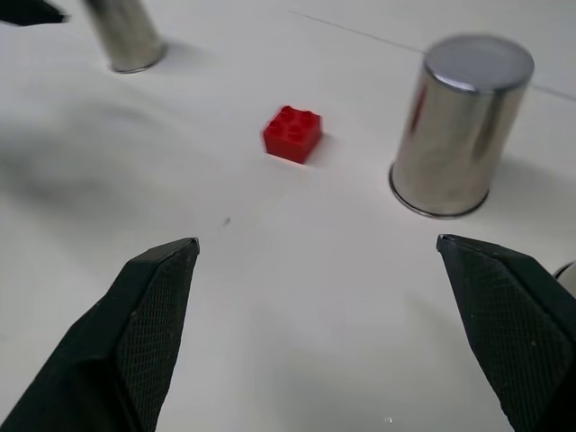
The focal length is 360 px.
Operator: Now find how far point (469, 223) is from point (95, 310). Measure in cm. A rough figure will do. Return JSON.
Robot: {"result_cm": 21}
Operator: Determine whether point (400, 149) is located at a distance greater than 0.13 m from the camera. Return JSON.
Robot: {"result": true}
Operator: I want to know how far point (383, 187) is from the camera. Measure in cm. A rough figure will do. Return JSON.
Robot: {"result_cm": 24}
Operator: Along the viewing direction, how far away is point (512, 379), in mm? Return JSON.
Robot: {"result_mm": 69}
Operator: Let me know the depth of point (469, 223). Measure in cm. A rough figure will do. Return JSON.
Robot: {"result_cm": 22}
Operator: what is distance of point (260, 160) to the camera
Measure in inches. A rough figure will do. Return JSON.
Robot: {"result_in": 10}
